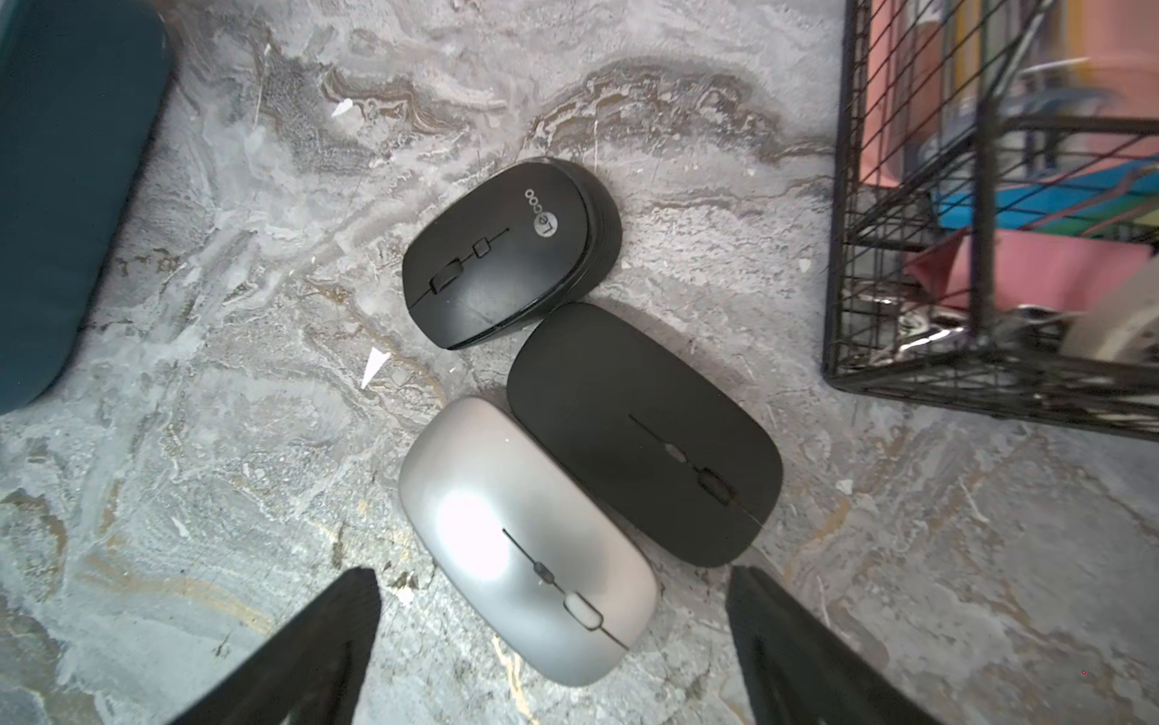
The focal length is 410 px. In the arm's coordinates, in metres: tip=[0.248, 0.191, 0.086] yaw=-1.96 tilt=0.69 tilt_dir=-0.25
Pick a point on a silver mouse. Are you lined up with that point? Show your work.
Silver mouse: pixel (527, 539)
Where the gripper would land if lowered straight down: (575, 541)
Gap right in the picture ≈ -0.017 m
Gap up in the picture ≈ 0.000 m
Picture right, in the arm's axes = (cos(yaw), sin(yaw)) = (cos(-1.96), sin(-1.96)) = (-0.379, -0.925)
Picture up, in the arm's axes = (-sin(yaw), cos(yaw)) = (0.925, -0.379)
Move = gap right × picture right + gap up × picture up = -0.017 × (-0.379, -0.925) + 0.000 × (0.925, -0.379) = (0.006, 0.016) m
Goal = tip + move = (0.248, 0.191) + (0.006, 0.016) = (0.254, 0.207) m
Distance to move = √(0.006² + 0.016²) = 0.017 m
Lined up (within 0.02 m)? 0.017 < 0.02, so yes
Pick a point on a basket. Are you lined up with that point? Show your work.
Basket: pixel (940, 391)
Where the gripper would land if lowered straight down: (575, 541)
Gap right in the picture ≈ 0.144 m
Gap up in the picture ≈ 0.053 m
Picture right, in the arm's axes = (cos(yaw), sin(yaw)) = (cos(-1.96), sin(-1.96)) = (-0.379, -0.925)
Picture up, in the arm's axes = (-sin(yaw), cos(yaw)) = (0.925, -0.379)
Move = gap right × picture right + gap up × picture up = 0.144 × (-0.379, -0.925) + 0.053 × (0.925, -0.379) = (-0.006, -0.153) m
Goal = tip + move = (0.248, 0.191) + (-0.006, -0.153) = (0.242, 0.038) m
Distance to move = √((-0.006)² + (-0.153)²) = 0.153 m
Lined up (within 0.02 m)? 0.153 ≥ 0.02, so no
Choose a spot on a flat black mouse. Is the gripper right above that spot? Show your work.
Flat black mouse: pixel (646, 432)
Where the gripper would land if lowered straight down: (575, 541)
Gap right in the picture ≈ 0.026 m
Gap up in the picture ≈ 0.036 m
Picture right, in the arm's axes = (cos(yaw), sin(yaw)) = (cos(-1.96), sin(-1.96)) = (-0.379, -0.925)
Picture up, in the arm's axes = (-sin(yaw), cos(yaw)) = (0.925, -0.379)
Move = gap right × picture right + gap up × picture up = 0.026 × (-0.379, -0.925) + 0.036 × (0.925, -0.379) = (0.023, -0.038) m
Goal = tip + move = (0.248, 0.191) + (0.023, -0.038) = (0.271, 0.153) m
Distance to move = √(0.023² + (-0.038)²) = 0.044 m
Lined up (within 0.02 m)? 0.044 ≥ 0.02, so no
